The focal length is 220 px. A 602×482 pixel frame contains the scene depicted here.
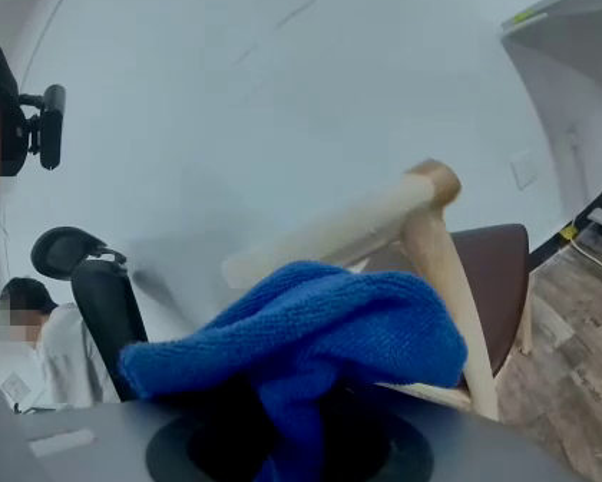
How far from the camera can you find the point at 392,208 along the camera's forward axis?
0.114 metres

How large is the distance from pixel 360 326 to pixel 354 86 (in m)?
0.593

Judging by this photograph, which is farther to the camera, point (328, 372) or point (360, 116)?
point (360, 116)

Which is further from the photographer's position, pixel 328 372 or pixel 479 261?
pixel 479 261

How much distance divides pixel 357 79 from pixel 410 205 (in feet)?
1.743

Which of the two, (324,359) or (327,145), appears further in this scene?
(327,145)

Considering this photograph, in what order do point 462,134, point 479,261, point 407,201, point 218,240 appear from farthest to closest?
point 218,240 → point 462,134 → point 479,261 → point 407,201

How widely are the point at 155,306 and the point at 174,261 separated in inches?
11.43

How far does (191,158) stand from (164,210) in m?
0.201

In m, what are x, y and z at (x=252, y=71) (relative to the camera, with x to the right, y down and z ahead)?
(-0.121, -0.447, 0.494)

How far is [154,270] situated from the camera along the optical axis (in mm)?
745

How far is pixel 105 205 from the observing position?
2.192 feet

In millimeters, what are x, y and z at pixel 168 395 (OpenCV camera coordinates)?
(-46, 52, 56)

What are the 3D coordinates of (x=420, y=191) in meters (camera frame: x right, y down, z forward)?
(0.061, -0.026, 0.103)

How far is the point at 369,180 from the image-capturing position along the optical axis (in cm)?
56.3

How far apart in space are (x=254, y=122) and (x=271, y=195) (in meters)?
0.202

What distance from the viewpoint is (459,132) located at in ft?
1.570

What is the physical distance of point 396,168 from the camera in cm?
54.2

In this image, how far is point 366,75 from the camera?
46.7 centimetres

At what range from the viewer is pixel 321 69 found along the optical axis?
0.477 meters

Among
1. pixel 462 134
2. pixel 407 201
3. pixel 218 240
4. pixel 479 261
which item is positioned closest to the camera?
pixel 407 201

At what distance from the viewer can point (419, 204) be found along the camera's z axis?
11.3 centimetres

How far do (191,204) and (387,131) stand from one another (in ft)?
1.952
